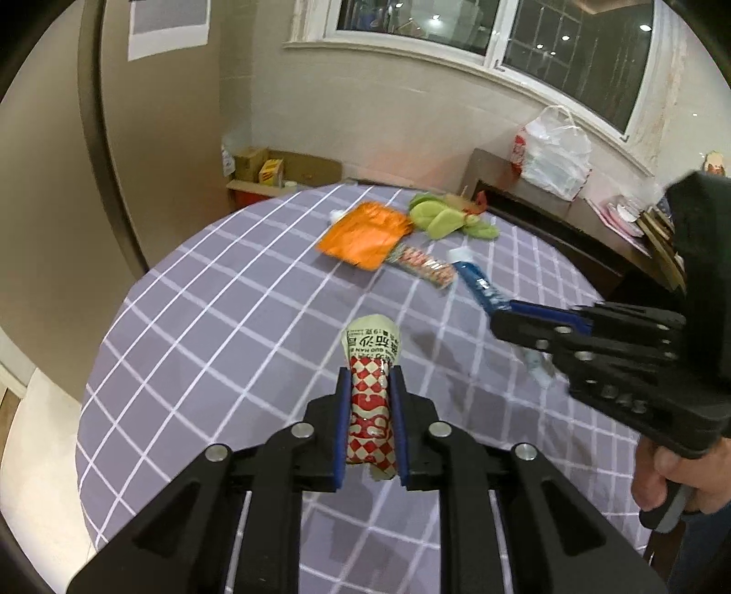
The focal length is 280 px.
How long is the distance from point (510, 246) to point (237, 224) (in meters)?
0.316

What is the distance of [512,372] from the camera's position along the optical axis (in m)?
0.195

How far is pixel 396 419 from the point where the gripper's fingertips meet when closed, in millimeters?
45

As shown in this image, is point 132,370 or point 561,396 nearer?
point 132,370

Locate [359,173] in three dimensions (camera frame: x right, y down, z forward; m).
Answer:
(-0.036, -0.575, 1.140)

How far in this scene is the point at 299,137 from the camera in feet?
3.531

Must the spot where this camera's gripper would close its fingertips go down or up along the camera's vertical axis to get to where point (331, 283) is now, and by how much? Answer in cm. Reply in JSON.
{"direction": "up", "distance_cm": 5.3}

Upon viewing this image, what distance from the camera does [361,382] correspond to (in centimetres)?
11.3

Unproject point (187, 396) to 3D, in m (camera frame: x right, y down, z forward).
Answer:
(-0.114, 0.058, 0.144)

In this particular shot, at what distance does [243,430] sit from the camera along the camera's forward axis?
141 mm

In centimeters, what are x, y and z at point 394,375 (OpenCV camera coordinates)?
(1.1, 2.9, 11.3)

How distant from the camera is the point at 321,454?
0.070 m

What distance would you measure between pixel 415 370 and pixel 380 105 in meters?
1.076

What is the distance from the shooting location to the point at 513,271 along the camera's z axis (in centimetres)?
28.1

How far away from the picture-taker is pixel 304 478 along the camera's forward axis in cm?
6.2

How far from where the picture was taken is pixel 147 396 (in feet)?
0.446

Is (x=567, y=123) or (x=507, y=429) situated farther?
(x=567, y=123)

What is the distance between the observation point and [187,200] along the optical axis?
734mm

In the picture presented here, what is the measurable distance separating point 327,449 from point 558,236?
815 mm

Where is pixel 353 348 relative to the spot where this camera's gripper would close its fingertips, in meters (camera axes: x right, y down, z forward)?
(-0.006, -0.015, -0.003)

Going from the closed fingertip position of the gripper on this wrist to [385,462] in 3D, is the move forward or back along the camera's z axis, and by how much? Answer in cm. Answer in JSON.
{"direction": "back", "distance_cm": 3.4}

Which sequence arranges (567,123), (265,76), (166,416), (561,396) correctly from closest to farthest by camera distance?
(166,416)
(561,396)
(567,123)
(265,76)

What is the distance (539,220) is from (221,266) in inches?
29.50

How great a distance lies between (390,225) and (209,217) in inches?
35.85

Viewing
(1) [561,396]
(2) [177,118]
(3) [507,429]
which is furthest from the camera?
(2) [177,118]

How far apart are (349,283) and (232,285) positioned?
0.316ft
